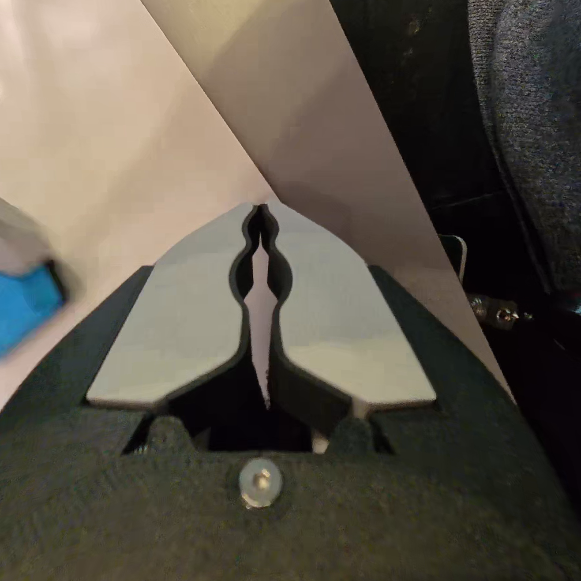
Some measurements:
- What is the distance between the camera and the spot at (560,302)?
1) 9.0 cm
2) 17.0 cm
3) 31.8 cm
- 2)
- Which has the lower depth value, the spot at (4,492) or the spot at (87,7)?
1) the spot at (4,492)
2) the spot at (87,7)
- 1)
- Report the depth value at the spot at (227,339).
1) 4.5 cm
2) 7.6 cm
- 2)
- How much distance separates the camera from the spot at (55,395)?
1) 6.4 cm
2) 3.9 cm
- 1)
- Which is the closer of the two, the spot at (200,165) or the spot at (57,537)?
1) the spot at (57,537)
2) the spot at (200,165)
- 1)
